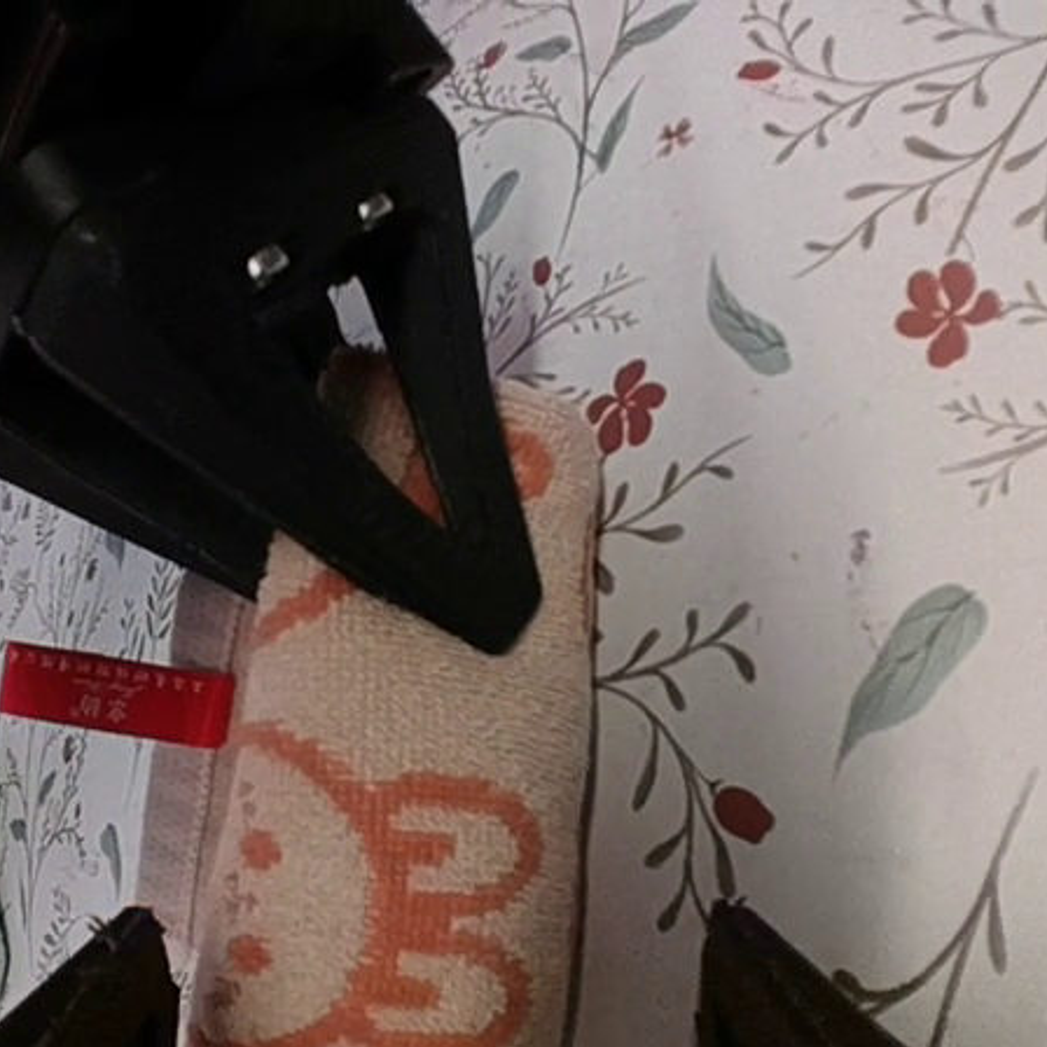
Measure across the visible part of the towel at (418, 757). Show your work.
Physical span ≈ 5.2 cm
Opposite edges: (232, 740), (585, 773)
Apparent span = √((585 − 232)² + (773 − 740)²) = 355 px
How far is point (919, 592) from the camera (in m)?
0.100
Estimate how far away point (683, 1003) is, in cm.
10.5
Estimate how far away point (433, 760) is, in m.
0.099
